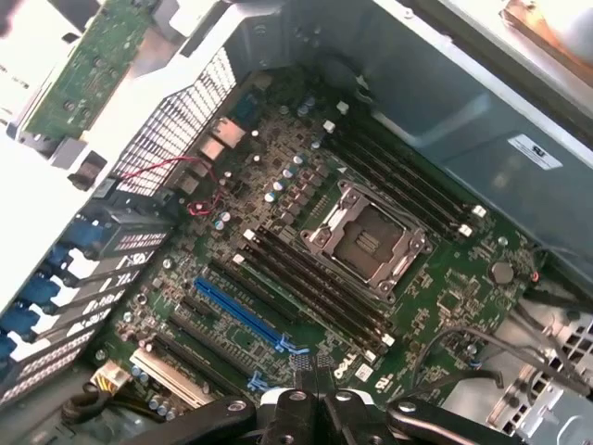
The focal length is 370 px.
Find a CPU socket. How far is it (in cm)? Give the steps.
Pixel: (367, 238)
Endpoints: (330, 211), (407, 267)
Apparent size = √((407 - 330)² + (267 - 211)²) = 95 px
Real size ≈ 8.5 cm
Distance from the camera = focal length · real size / apparent size = 370 · 8.5 / 95 = 33.1 cm
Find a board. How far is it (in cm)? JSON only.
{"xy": [447, 289], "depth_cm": 33.0}
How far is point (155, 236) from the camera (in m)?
0.29
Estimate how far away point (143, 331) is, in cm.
32.5
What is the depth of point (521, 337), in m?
0.35
